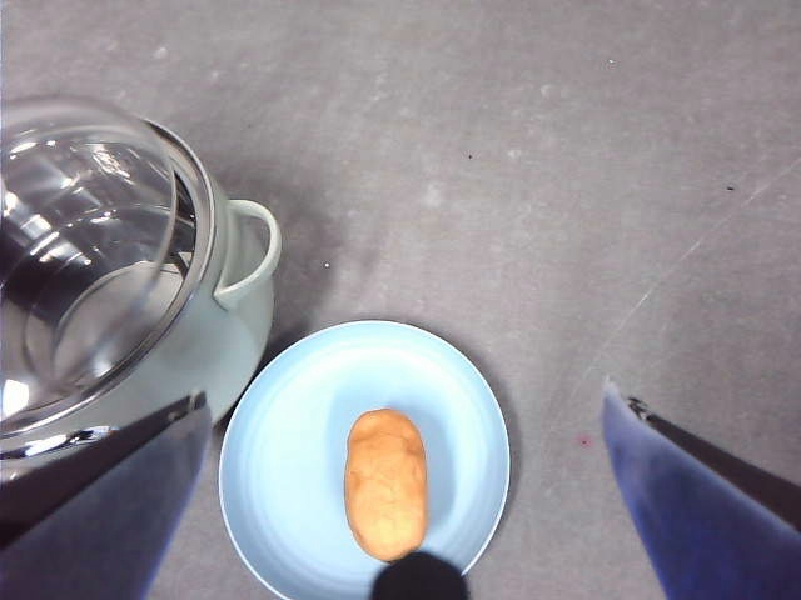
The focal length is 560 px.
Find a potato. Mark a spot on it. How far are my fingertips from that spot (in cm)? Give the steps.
Where the fingertips would meet: at (410, 406), depth ≈ 13.4 cm
Potato: at (384, 469), depth ≈ 34.9 cm
Forward = object depth - fingertip depth = 34.9 - 13.4 = 21.5 cm
Right of the fingertips ≈ -1.6 cm
Down from the fingertips ≈ 8.0 cm
Straight-line distance = √(forward² + right² + down²) = √(21.5² + (-1.6)² + 8.0²) = 23.0 cm
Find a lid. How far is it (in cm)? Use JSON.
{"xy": [88, 224], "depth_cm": 45.0}
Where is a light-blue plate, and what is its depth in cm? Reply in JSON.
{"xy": [284, 449], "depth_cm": 41.4}
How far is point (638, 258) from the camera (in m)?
0.462
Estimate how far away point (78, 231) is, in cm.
45.0
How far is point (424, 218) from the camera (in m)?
0.500
